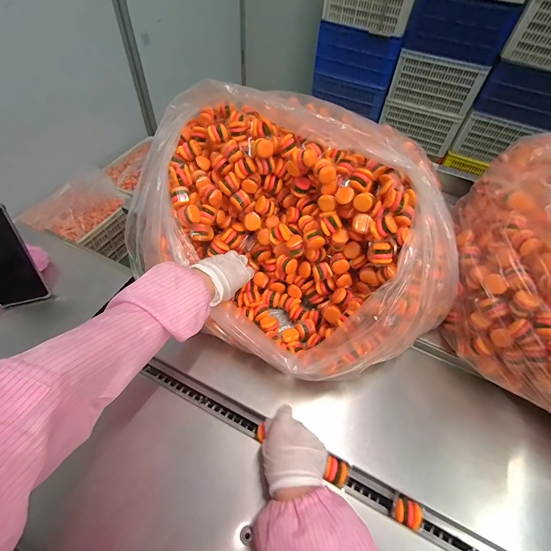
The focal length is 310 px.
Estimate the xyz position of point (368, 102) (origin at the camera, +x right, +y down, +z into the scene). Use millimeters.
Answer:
(575, -1069, 1920)

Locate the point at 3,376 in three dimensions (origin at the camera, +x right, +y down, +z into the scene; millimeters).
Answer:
(-230, 85, 262)

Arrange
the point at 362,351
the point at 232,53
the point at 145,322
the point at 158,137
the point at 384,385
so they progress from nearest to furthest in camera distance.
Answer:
1. the point at 145,322
2. the point at 362,351
3. the point at 158,137
4. the point at 384,385
5. the point at 232,53

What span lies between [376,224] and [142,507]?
1.655ft

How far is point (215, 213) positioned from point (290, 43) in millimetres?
2263

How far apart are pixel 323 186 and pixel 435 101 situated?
1747mm

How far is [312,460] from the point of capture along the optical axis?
1.227 feet

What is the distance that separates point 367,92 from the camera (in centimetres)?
188.8

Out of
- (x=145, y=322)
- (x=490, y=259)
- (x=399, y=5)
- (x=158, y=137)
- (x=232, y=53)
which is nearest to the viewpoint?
(x=145, y=322)

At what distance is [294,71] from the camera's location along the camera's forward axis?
2.338 meters

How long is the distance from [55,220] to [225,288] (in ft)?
4.029

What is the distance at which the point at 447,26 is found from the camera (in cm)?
153.2

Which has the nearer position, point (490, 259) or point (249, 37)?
point (490, 259)

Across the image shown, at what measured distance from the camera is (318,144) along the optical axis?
1.700 feet

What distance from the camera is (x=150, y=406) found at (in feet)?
1.554

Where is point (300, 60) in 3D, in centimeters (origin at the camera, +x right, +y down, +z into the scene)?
(18.6, -157.8, 227.9)

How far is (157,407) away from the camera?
0.475 meters

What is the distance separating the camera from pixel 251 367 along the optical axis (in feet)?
1.827

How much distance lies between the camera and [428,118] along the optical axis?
6.091ft

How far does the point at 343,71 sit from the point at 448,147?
784mm

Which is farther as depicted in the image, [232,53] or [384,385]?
[232,53]

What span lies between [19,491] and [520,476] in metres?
0.899

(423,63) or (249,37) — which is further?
(249,37)
